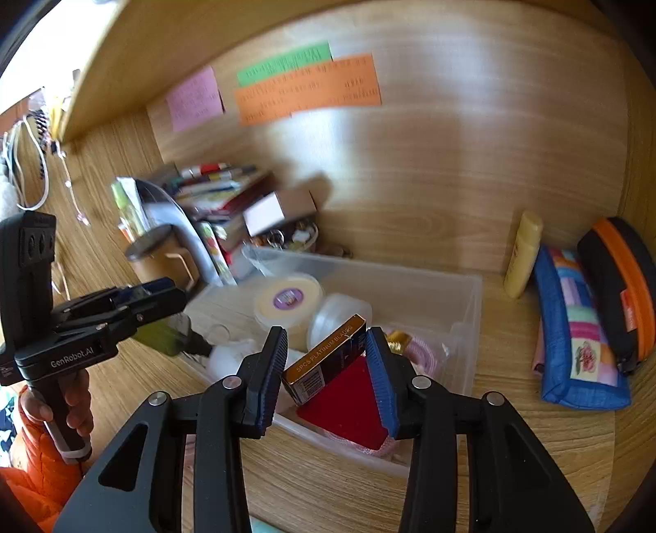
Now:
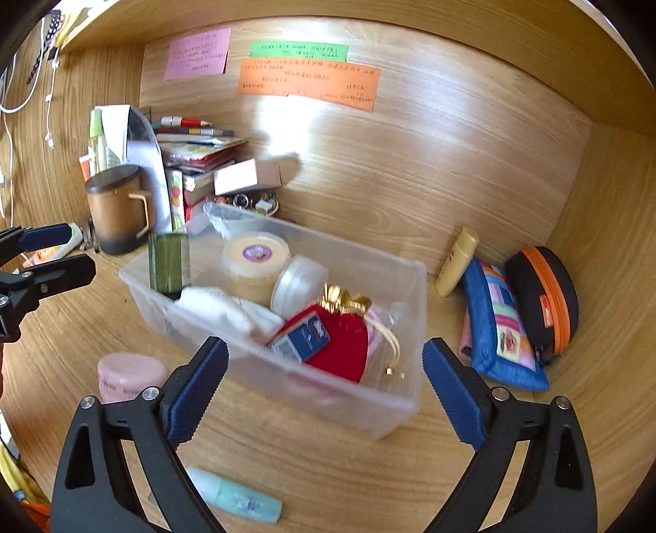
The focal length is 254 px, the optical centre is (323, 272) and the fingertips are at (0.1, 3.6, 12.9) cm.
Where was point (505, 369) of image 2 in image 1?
[581, 393]
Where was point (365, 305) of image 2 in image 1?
[402, 343]
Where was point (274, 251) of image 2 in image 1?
[305, 293]
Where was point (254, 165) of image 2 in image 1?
[276, 200]
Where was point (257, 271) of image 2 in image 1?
[288, 319]
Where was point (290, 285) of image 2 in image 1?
[324, 329]
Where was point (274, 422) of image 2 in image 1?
[316, 470]
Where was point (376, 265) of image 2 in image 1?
[425, 285]
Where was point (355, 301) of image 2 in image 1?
[391, 340]
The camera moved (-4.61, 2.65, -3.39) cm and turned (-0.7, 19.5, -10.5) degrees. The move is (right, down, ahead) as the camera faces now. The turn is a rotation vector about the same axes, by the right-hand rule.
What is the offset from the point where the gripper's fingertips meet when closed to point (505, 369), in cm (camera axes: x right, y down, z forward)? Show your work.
In image 1: (581, 393)
Lens distortion: too large to triangulate
Estimated depth ≈ 19.3 cm
Right of the camera ≈ 18.3 cm
Down from the camera ≈ 9.8 cm
From the fingertips = (right, down, depth) - fingertips = (18.3, 9.8, 19.3) - (0.1, 3.6, 12.9) = (18.2, 6.2, 6.4) cm
Between the fingers? no
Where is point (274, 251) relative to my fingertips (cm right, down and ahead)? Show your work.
In image 1: (305, 293)
Lens distortion: small
With the camera's turn undone = (305, 293) rotated by (0.7, -19.5, 10.5) degrees = (209, 279)
Shift in x = 209 - 274 = -65 px
Pixels from centre = 209 - 323 = -114 px
Depth = (focal length · move right - pixels from centre · move ahead) / shift = (254 · (-4.61) - (-114) · (-3.39)) / (-65) = (-1170.94 - 386.46) / (-65) = -1557.4 / (-65) = 24.0 cm
Right of the camera ≈ -4.8 cm
Down from the camera ≈ -2.0 cm
From the fingertips = (right, down, depth) - fingertips = (-4.8, -2.0, 24.0) - (0.1, 3.6, 12.9) = (-4.9, -5.6, 11.1) cm
Between the fingers? no
